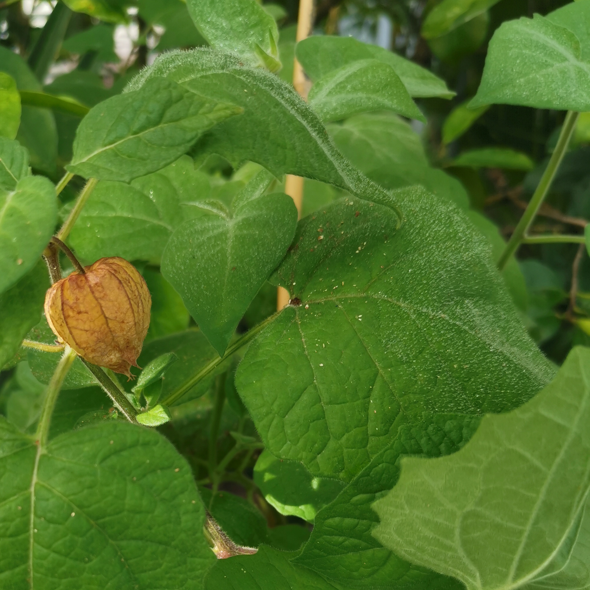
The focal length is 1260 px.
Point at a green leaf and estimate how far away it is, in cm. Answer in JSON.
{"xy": [381, 361], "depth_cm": 37.3}
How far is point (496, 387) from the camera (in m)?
0.367
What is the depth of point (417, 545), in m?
0.355
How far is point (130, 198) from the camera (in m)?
0.479
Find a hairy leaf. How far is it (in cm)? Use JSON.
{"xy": [42, 566], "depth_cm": 33.5}
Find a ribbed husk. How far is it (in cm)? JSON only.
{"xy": [101, 313], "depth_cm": 33.9}
